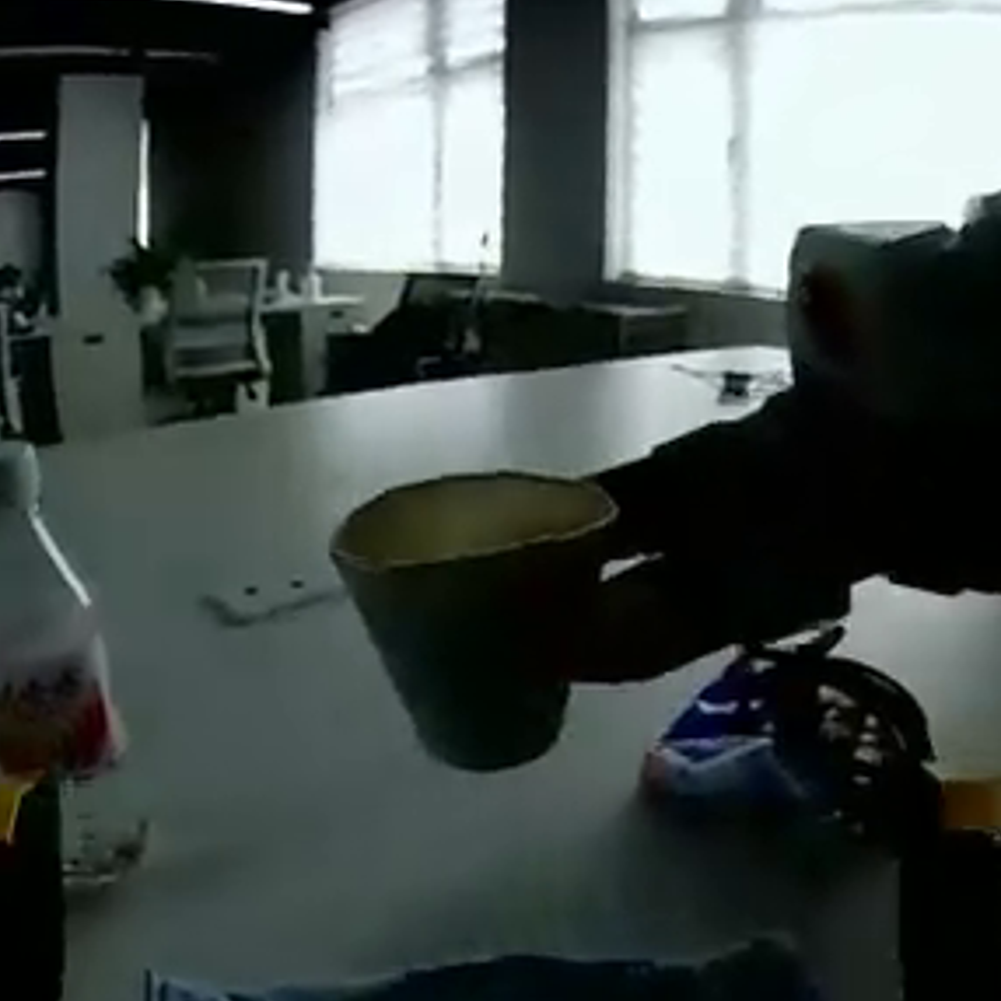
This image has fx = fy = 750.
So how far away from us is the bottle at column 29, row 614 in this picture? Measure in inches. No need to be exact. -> Estimated at 8 inches.
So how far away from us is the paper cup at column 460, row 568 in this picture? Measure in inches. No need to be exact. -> Estimated at 7 inches.
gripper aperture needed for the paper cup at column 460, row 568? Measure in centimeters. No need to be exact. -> Just about 6 centimeters.
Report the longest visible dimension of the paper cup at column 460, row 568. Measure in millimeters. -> 86 millimeters.
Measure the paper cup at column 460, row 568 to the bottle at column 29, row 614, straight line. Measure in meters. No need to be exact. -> That's roughly 0.14 meters.
